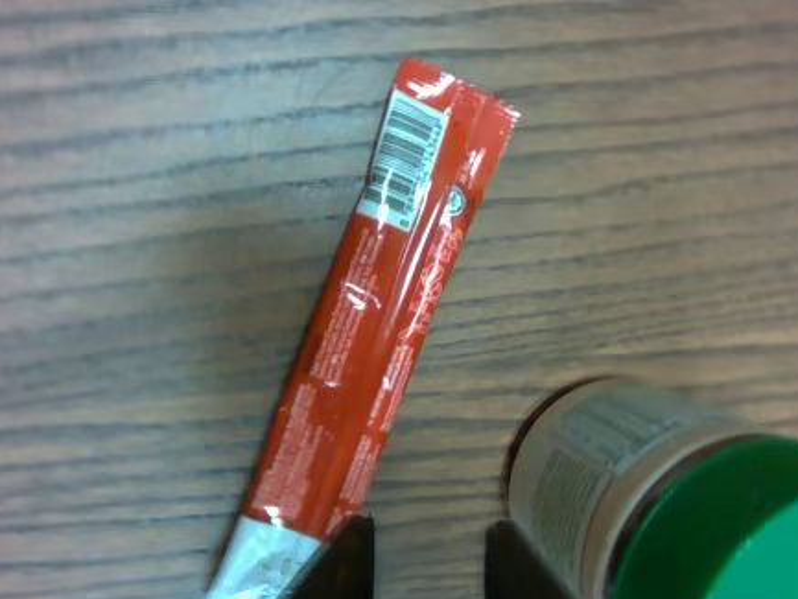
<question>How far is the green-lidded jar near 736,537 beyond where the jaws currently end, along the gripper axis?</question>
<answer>Approximately 0.007 m.</answer>
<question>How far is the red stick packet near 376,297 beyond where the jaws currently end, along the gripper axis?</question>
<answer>Approximately 0.071 m.</answer>
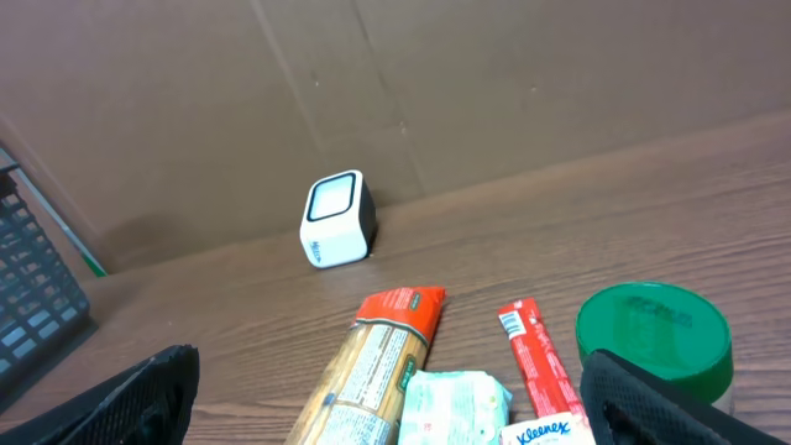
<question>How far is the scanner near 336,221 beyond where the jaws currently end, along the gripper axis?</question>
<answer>Approximately 0.412 m.</answer>
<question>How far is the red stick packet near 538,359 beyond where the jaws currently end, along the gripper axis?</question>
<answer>Approximately 0.153 m.</answer>
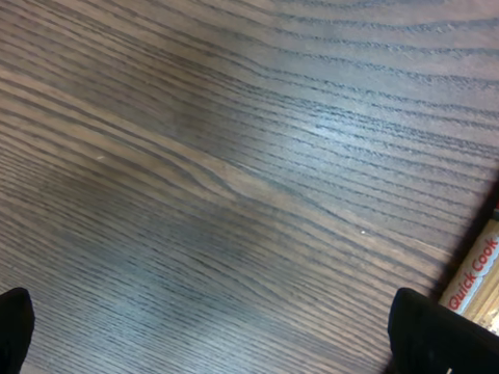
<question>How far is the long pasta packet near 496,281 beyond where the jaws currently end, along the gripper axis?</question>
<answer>Approximately 0.049 m.</answer>
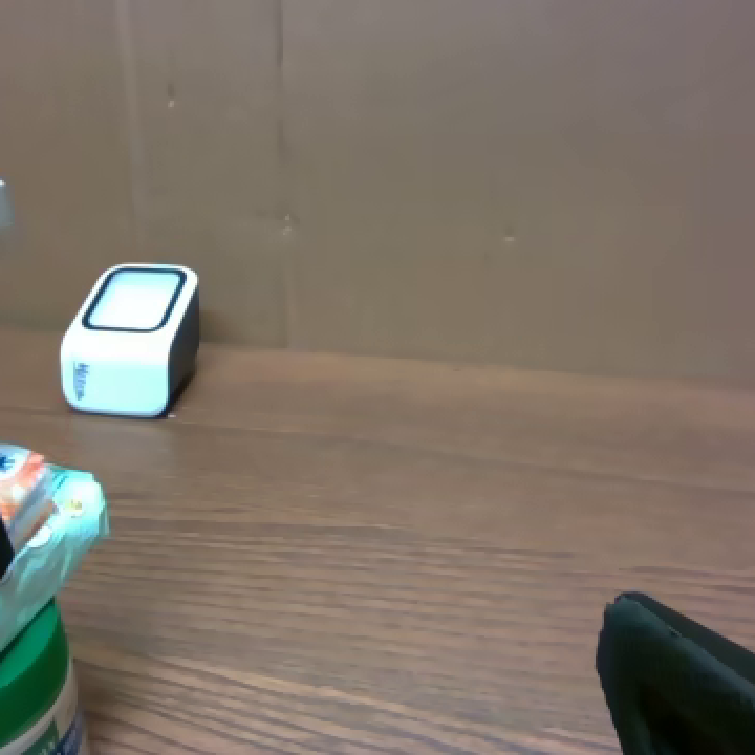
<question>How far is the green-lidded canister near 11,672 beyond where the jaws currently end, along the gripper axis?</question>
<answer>Approximately 0.080 m.</answer>
